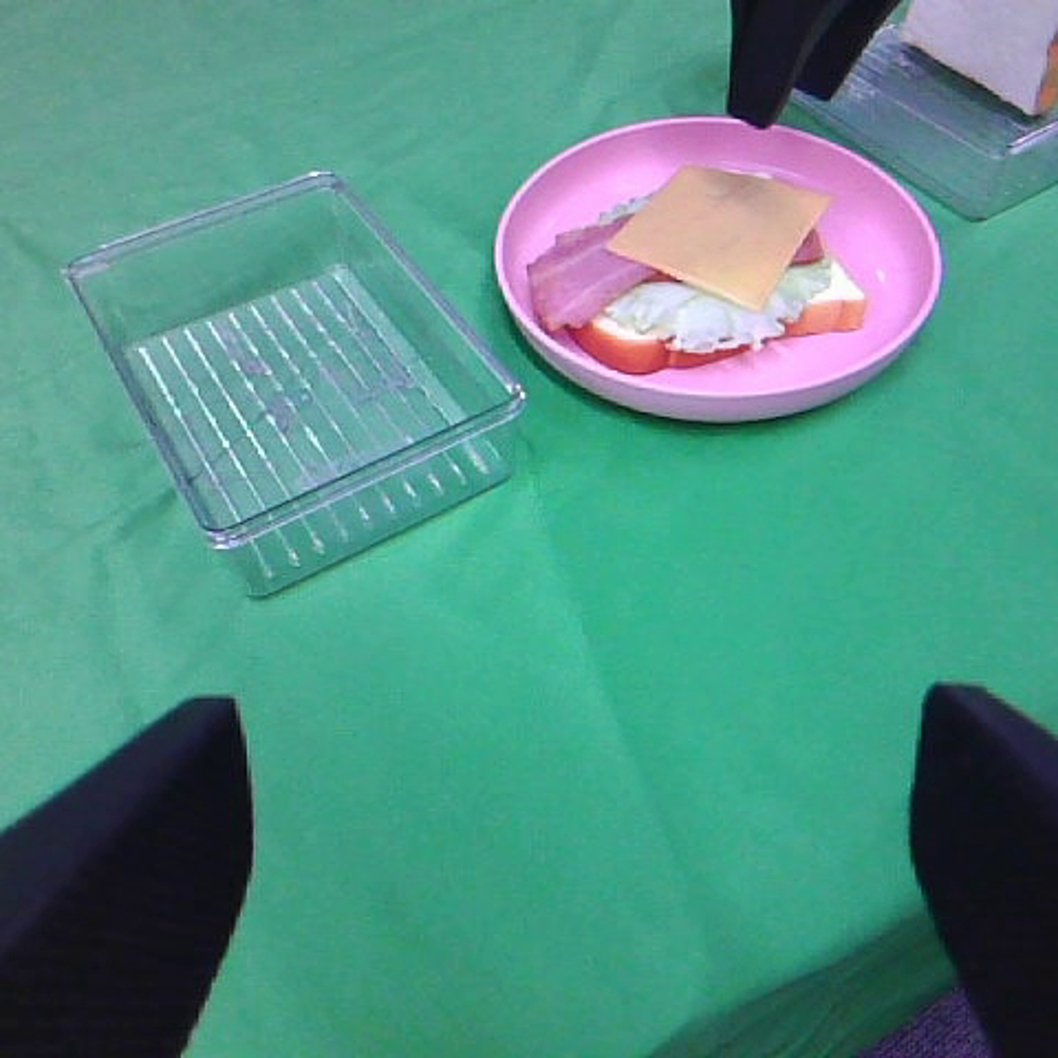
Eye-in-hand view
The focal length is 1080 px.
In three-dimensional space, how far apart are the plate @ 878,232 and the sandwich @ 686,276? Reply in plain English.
Close to 11.7 cm.
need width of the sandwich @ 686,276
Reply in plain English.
Somewhere near 13.9 cm.
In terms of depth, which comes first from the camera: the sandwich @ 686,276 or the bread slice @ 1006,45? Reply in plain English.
The sandwich is nearer.
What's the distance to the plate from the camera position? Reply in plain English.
54.6 cm, roughly.
